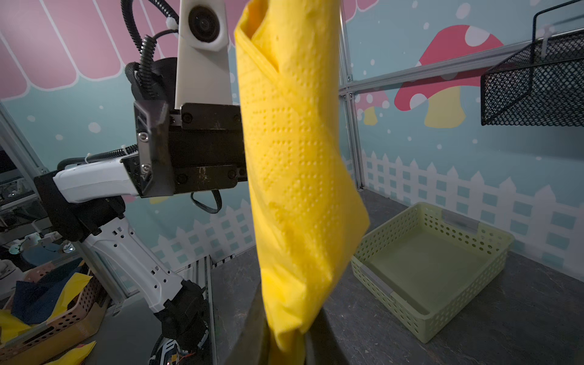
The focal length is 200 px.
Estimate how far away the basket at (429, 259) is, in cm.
48.4
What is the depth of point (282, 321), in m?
0.06
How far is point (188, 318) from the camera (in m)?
0.43
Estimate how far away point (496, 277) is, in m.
0.44
